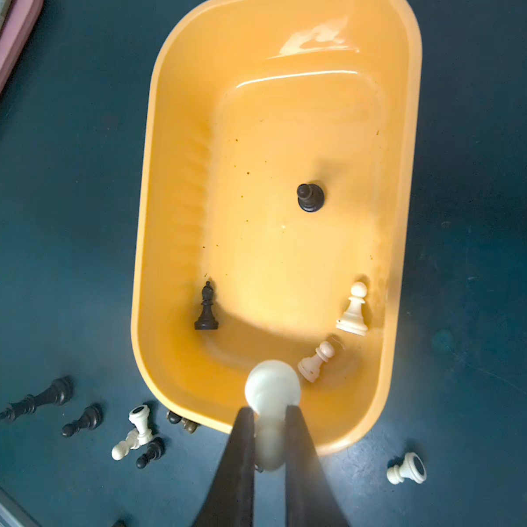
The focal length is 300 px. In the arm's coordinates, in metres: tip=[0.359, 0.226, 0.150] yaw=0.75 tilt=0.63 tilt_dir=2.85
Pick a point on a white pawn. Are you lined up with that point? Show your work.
White pawn: at (349, 323)
Spot straight below the gripper: (320, 347)
Offset right in the image ≈ 0.021 m
Offset up in the image ≈ 0.018 m
Image right, in the arm's axes = (cos(yaw), sin(yaw)) = (cos(0.75), sin(0.75)) = (0.732, 0.682)
Image up, in the arm's axes = (-sin(yaw), cos(yaw)) = (-0.682, 0.732)
Move = offset right · image right + offset up · image up = 0.021 · (0.732, 0.682) + 0.018 · (-0.682, 0.732) = (0.003, 0.027) m
Target = tip + move = (0.359, 0.226) + (0.003, 0.027) = (0.362, 0.253) m
Length of the move = √(0.003² + 0.027²) = 0.027 m
Lined up (within 0.02 m)? 0.027 ≥ 0.02, so no
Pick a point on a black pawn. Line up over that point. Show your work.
Black pawn: at (92, 416)
Spot straight below the gripper: (320, 347)
Offset right in the image ≈ -0.226 m
Offset up in the image ≈ -0.082 m
Image right, in the arm's axes = (cos(yaw), sin(yaw)) = (cos(0.75), sin(0.75)) = (0.732, 0.682)
Image up, in the arm's axes = (-sin(yaw), cos(yaw)) = (-0.682, 0.732)
Move = offset right · image right + offset up · image up = -0.226 · (0.732, 0.682) + (-0.082) · (-0.682, 0.732) = (-0.110, -0.214) m
Target = tip + move = (0.359, 0.226) + (-0.110, -0.214) = (0.249, 0.012) m
Length of the move = √((-0.110)² + (-0.214)²) = 0.241 m
Lined up to begin with (within 0.02 m)? 0.241 ≥ 0.02, so no
